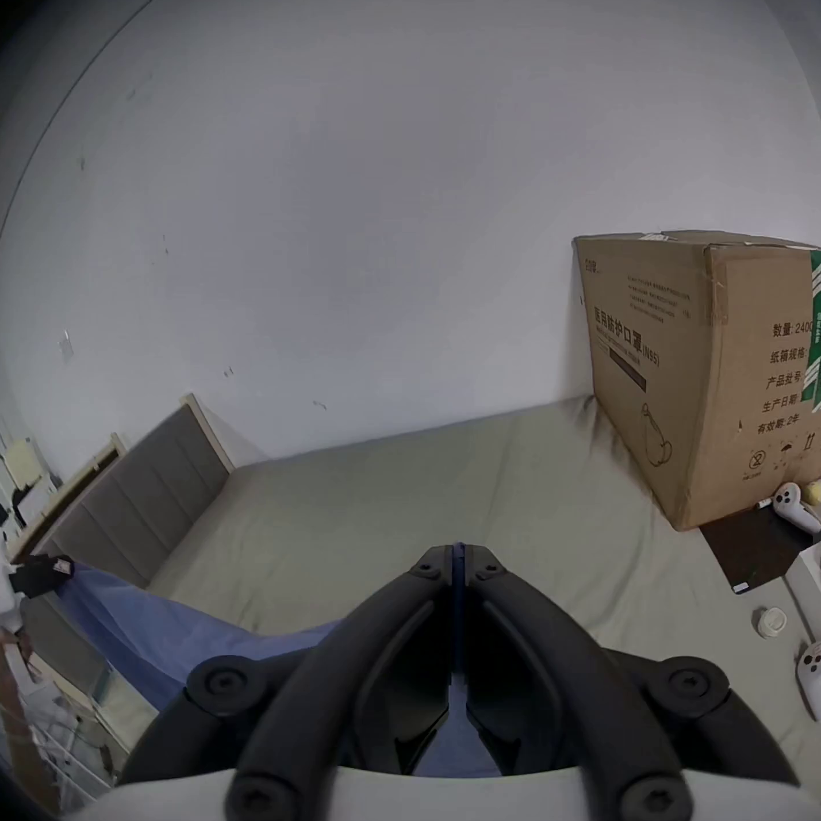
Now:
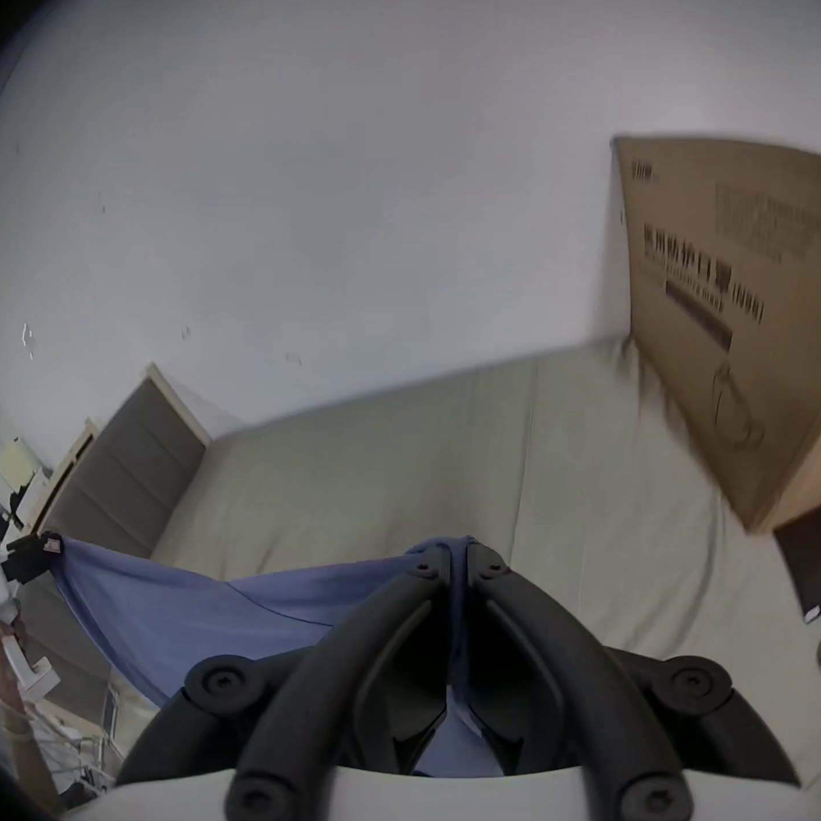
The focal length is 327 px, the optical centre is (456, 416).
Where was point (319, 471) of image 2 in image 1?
[335, 492]
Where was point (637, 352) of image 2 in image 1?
[596, 406]
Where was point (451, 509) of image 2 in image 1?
[439, 516]
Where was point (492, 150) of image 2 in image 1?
[482, 251]
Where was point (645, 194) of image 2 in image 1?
[593, 283]
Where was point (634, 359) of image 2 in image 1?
[593, 411]
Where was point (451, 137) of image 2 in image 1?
[452, 241]
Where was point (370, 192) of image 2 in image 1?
[392, 279]
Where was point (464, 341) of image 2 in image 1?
[458, 399]
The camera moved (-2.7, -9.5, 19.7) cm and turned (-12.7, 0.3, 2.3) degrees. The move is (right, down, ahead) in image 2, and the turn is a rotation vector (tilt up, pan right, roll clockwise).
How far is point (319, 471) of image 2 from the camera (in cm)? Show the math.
In image 1: (335, 492)
Lens distortion: too large to triangulate
Estimated depth ≈ 72.1 cm
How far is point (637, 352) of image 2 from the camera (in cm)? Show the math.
In image 1: (596, 406)
Lens distortion: too large to triangulate
Estimated depth ≈ 71.5 cm
